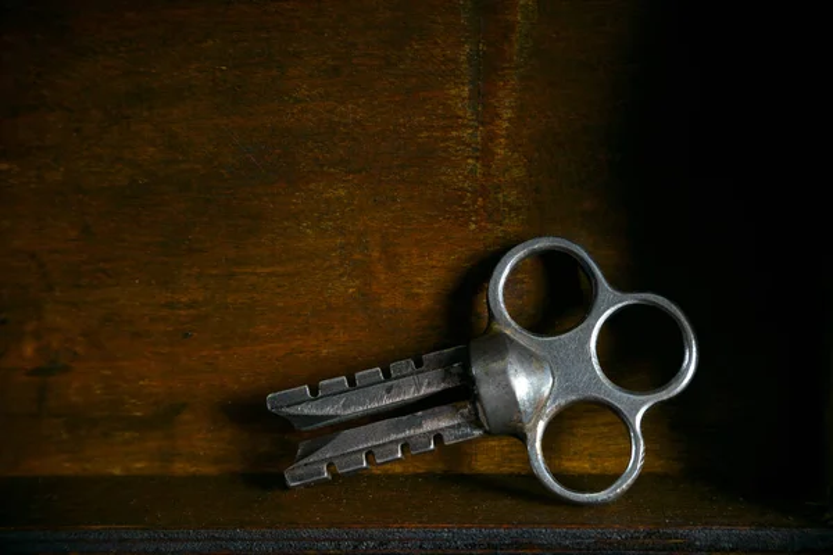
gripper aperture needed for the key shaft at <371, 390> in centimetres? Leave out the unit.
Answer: 0.8
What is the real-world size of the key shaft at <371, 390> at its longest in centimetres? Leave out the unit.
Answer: 3.7
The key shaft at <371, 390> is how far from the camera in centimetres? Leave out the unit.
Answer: 24.2
